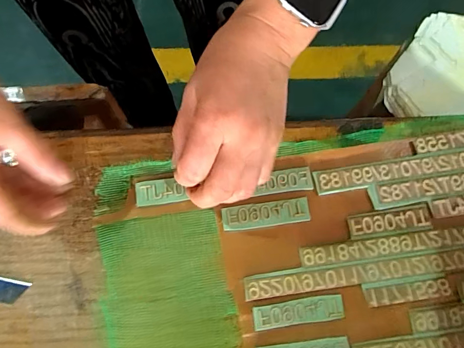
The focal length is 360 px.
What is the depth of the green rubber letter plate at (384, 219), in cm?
30.2
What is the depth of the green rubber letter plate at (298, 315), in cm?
28.1
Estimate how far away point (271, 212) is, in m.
0.302
